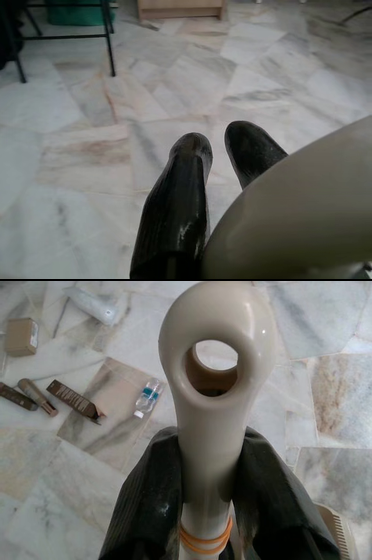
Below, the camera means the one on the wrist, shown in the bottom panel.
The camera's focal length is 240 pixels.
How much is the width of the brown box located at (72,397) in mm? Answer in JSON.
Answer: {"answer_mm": 47}
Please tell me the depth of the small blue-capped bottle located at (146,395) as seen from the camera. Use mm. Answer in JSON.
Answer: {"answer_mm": 720}
